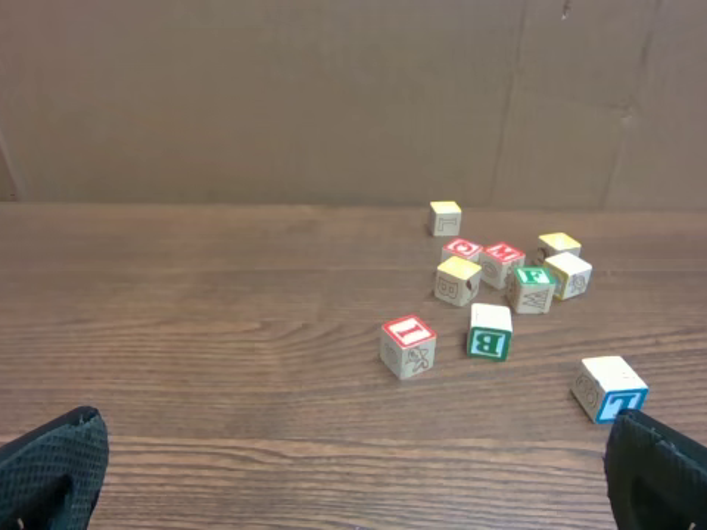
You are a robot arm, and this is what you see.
the brown cardboard wall at (x=318, y=102) depth ... 56.9 cm
the green-print cube at (x=489, y=331) depth from viewpoint ... 35.3 cm
the point at (x=11, y=371) depth value ... 34.8 cm
the point at (x=408, y=329) distance to camera ... 35.0 cm
distance camera to the point at (x=71, y=249) ... 51.0 cm
the point at (x=541, y=46) distance to camera ... 52.8 cm
